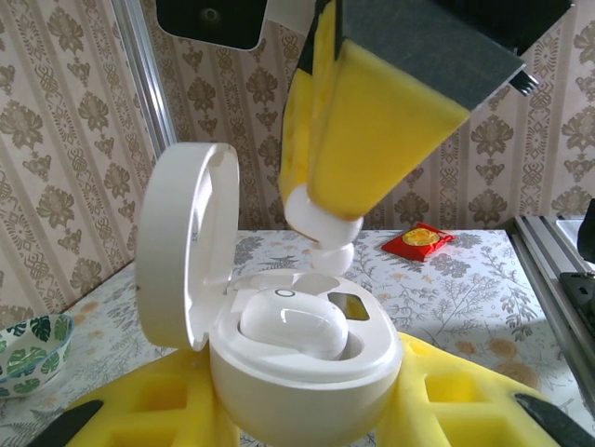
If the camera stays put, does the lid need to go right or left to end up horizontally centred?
right
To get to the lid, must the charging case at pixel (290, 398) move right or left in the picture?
left
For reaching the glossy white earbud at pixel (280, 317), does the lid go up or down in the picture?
down
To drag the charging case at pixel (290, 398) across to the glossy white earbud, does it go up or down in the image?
up
